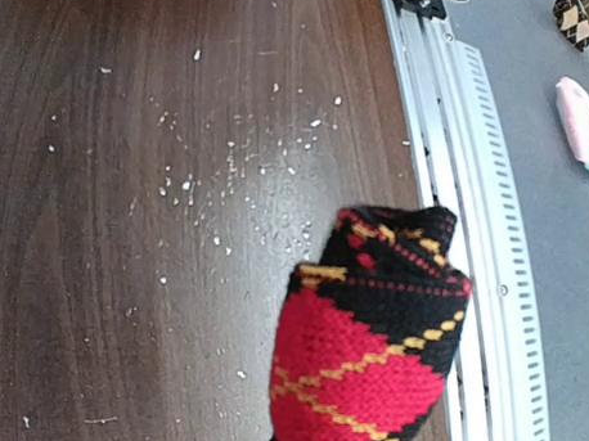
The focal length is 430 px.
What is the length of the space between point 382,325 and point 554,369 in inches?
15.27

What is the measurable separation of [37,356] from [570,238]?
1.648 feet

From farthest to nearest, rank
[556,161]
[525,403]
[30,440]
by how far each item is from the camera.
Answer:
[556,161], [525,403], [30,440]

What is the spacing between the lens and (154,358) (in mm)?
233

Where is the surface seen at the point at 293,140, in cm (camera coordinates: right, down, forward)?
(-0.1, -5.8, 31.3)

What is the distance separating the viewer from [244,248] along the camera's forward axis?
0.899 feet

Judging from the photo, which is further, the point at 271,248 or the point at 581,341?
the point at 581,341

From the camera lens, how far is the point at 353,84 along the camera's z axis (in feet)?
1.158

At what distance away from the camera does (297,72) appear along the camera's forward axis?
1.093ft

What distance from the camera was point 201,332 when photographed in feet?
0.812

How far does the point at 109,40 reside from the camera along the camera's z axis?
27.7 cm

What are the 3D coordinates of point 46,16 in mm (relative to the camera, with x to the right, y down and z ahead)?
(-185, -150, 262)

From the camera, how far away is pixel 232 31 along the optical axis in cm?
32.0

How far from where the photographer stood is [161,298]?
0.802ft

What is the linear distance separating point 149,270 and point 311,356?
7.67 inches

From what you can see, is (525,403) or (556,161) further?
(556,161)

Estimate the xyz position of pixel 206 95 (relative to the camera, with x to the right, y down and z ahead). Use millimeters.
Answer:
(-63, -88, 295)

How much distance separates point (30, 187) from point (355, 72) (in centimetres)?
26.9

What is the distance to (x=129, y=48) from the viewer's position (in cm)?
28.1

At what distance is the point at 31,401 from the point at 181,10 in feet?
0.949

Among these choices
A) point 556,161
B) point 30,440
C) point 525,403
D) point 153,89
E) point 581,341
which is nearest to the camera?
point 30,440

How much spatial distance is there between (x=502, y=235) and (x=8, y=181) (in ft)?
1.299

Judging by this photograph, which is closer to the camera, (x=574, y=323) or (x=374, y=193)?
(x=374, y=193)
